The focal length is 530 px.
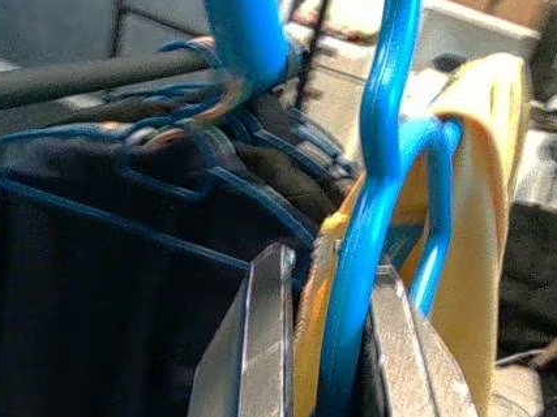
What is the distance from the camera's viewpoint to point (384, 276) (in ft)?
0.279

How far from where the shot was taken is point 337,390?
0.076m

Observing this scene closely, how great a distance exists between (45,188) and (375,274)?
17.19 inches

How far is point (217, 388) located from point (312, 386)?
0.057 ft

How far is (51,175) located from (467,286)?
1.285ft

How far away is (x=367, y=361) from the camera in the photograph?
2.93 inches

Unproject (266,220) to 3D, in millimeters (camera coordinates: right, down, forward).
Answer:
(-10, 10, 440)

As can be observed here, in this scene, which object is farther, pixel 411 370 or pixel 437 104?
pixel 437 104

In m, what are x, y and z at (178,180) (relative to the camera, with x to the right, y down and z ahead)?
(-0.083, -0.023, 0.436)

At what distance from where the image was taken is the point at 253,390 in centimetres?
6.7

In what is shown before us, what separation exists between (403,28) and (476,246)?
0.303ft

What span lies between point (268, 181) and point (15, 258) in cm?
24.1

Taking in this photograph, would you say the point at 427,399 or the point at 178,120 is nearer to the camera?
the point at 427,399

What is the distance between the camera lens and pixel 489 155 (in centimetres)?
14.0

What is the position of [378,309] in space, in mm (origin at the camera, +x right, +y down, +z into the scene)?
(15, 15, 78)

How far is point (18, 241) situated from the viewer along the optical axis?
1.559ft

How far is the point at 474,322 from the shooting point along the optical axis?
6.27 inches

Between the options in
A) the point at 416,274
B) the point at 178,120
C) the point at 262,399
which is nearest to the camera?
the point at 262,399

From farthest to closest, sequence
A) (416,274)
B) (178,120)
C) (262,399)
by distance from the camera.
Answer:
1. (178,120)
2. (416,274)
3. (262,399)

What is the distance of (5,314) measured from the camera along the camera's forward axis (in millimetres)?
500

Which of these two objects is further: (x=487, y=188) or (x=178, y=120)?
(x=178, y=120)

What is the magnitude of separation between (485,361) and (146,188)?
0.335 metres

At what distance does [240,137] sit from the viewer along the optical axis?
0.495 m
